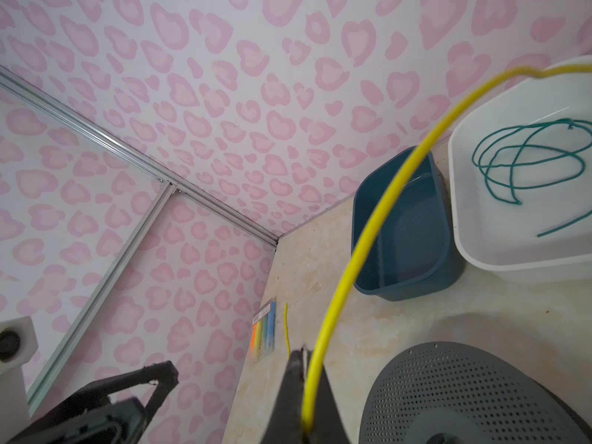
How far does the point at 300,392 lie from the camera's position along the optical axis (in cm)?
7.1

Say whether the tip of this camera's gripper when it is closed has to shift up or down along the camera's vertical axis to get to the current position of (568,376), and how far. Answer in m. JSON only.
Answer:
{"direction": "down", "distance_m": 0.080}

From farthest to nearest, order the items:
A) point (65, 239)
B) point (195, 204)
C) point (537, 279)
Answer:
point (195, 204)
point (65, 239)
point (537, 279)

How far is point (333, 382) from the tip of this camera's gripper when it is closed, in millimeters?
390

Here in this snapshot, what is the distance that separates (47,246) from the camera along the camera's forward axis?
60.7 cm

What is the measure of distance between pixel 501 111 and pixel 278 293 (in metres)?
0.61

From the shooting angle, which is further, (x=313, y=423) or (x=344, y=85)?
(x=344, y=85)

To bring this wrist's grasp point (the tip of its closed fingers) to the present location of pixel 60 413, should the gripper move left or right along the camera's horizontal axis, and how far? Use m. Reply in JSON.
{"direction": "left", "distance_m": 0.177}

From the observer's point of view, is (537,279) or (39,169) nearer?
(537,279)

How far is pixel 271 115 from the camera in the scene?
1.857 ft

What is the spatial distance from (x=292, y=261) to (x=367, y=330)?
360 millimetres

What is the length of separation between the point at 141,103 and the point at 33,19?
0.724 feet

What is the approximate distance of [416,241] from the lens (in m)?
0.41

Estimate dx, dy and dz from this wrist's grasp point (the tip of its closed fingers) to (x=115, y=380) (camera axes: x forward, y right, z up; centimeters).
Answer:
(10.9, -14.7, -6.8)

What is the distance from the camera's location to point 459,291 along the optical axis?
0.32 meters

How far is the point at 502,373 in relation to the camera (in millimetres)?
202

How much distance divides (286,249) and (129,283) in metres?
0.44

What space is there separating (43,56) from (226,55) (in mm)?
460

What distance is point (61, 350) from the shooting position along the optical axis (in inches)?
21.14

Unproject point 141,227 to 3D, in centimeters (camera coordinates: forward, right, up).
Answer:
(70.3, -42.9, -1.4)

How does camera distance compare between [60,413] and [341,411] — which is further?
[341,411]

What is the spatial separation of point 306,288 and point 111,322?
19.36 inches

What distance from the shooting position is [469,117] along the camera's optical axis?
0.36 meters

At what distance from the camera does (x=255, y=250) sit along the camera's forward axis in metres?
0.93

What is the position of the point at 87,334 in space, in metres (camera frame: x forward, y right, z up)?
(0.597, -0.491, -0.248)

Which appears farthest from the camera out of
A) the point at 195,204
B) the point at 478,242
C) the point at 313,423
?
the point at 195,204

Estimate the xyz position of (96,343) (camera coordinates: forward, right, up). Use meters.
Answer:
(0.601, -0.474, -0.270)
